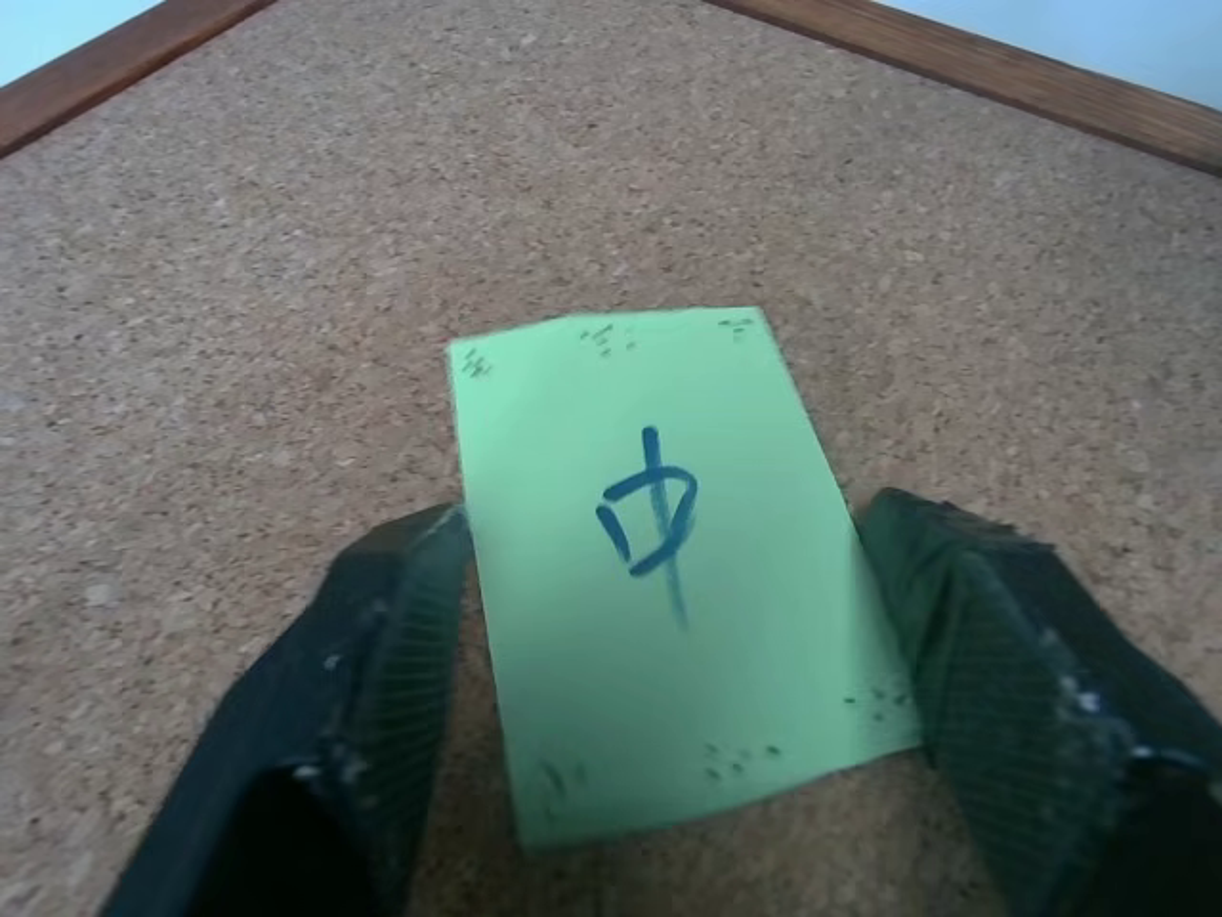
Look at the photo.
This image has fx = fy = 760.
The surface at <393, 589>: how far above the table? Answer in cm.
It's 2.0 cm up.
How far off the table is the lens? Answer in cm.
The camera is at 9.5 cm.
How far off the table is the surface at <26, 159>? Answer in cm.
It's 0.0 cm up.
